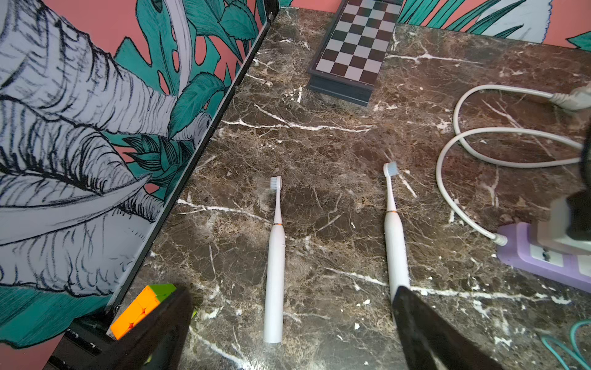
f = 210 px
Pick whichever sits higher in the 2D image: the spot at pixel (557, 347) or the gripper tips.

the gripper tips

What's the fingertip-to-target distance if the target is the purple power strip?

33.5 cm

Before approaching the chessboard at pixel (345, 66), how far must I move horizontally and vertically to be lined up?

10.4 cm to the right, then 9.0 cm up

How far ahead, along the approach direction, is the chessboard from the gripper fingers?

37.1 cm

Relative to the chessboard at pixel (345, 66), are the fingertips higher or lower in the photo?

lower

